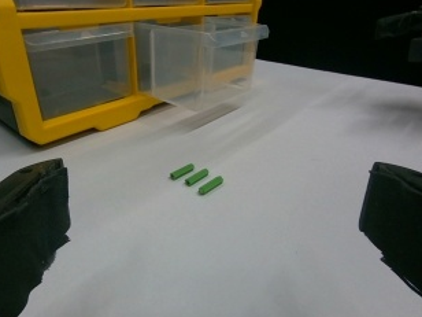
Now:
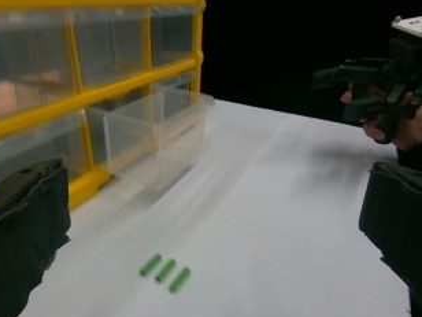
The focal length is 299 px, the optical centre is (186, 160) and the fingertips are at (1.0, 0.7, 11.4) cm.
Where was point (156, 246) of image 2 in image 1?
[191, 160]
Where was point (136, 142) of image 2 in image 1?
[182, 65]
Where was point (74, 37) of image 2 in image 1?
out of view
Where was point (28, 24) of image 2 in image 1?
out of view
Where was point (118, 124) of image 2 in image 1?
[165, 42]
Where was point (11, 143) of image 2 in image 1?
[59, 37]
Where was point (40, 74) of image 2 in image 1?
out of view
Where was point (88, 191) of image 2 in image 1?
[130, 113]
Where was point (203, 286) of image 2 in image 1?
[234, 194]
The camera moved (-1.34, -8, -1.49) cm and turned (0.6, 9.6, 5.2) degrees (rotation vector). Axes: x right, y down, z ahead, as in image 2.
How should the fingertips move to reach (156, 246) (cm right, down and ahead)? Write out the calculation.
In image 1: (191, 160)
Lens distortion: small
Corrected for the turn = (191, 160) rotated by (-0.6, -9.6, -5.2) degrees = (141, 165)
Parallax in y = 165 - 246 = -81 px
Pixels from centre = 165 - 160 = 5 px
Depth = (focal length * move down - pixels from centre * move ahead) / parallax = (299 * (-8) - 5 * (-1.49)) / (-81) = (-2392 - (-7.45)) / (-81) = -2384.55 / (-81) = 29.4 cm
Right of the camera = (x - centre x) * depth / focal length = (156 - 186) * 29.4 / 299 = -2.9 cm
Down from the camera = (y - centre y) * depth / focal length = (246 - 160) * 29.4 / 299 = 8.5 cm
Offset = (right, down, depth) - fingertips = (-2.9, 8.5, 29.4) - (1.0, 0.7, 11.4) = (-3.9, 7.8, 18.0) cm
Would the fingertips close on that exact spot? no
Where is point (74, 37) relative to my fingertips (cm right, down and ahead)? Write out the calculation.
In image 1: out of view, so can't triangulate
Depth: about 29.4 cm
Right of the camera = (x - centre x) * depth / focal length = (74 - 186) * 29.4 / 299 = -11.0 cm
Down from the camera = (y - centre y) * depth / focal length = (37 - 160) * 29.4 / 299 = -12.1 cm
Offset = (right, down, depth) - fingertips = (-11.0, -12.1, 29.4) - (1.0, 0.7, 11.4) = (-12.0, -12.8, 18.0) cm
Would the fingertips close on that exact spot? no
